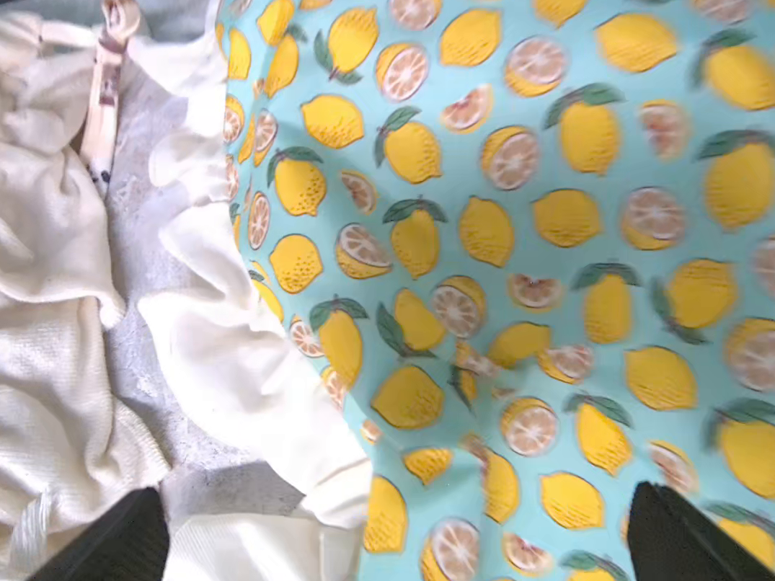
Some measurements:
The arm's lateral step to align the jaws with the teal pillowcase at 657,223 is 9.1 cm to the right.
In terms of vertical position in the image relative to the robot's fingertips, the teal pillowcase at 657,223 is further up.
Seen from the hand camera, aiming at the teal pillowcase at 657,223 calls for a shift up.
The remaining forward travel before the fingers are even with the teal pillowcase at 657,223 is 8.5 cm.
